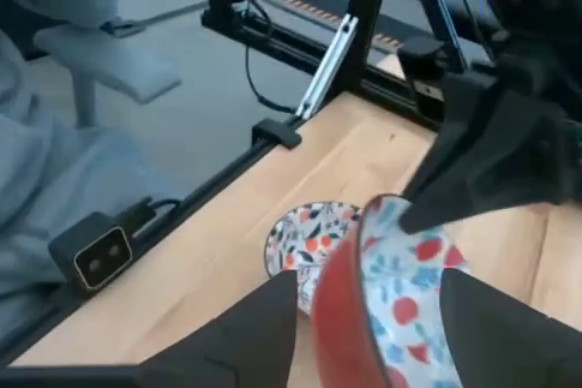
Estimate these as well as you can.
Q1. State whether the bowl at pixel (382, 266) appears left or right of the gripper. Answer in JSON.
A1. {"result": "right"}

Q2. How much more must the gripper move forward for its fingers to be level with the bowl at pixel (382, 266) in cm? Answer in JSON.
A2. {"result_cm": 6.4}

